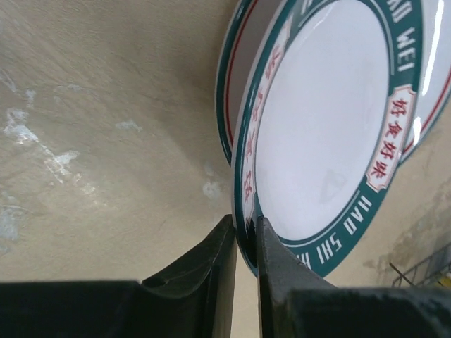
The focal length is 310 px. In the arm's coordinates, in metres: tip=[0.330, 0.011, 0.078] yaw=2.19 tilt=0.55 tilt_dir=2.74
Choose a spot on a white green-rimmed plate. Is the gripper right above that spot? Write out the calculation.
White green-rimmed plate: at (331, 94)
Where the gripper would land: (202, 157)
Error right in the image ≈ 0.090 m
Error up in the image ≈ 0.033 m
Image right, in the arm's axes = (cos(yaw), sin(yaw)) = (cos(2.19), sin(2.19)) = (-0.580, 0.814)
Image up, in the arm's axes = (-sin(yaw), cos(yaw)) = (-0.814, -0.580)
Move = error right * image right + error up * image up = 0.090 * (-0.580, 0.814) + 0.033 * (-0.814, -0.580) = (-0.079, 0.054) m
Goal = tip + move = (0.330, 0.011) + (-0.079, 0.054) = (0.251, 0.065) m
Length of the move = sqrt((-0.079)^2 + 0.054^2) = 0.096 m
Lined up (within 0.02 m)? 0.096 >= 0.02, so no
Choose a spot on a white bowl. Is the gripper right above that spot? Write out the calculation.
White bowl: at (447, 14)
Where the gripper would land: (202, 157)
Error right in the image ≈ 0.174 m
Error up in the image ≈ 0.081 m
Image right, in the arm's axes = (cos(yaw), sin(yaw)) = (cos(2.19), sin(2.19)) = (-0.580, 0.814)
Image up, in the arm's axes = (-sin(yaw), cos(yaw)) = (-0.814, -0.580)
Move = error right * image right + error up * image up = 0.174 * (-0.580, 0.814) + 0.081 * (-0.814, -0.580) = (-0.167, 0.095) m
Goal = tip + move = (0.330, 0.011) + (-0.167, 0.095) = (0.163, 0.106) m
Length of the move = sqrt((-0.167)^2 + 0.095^2) = 0.192 m
Lined up (within 0.02 m)? 0.192 >= 0.02, so no
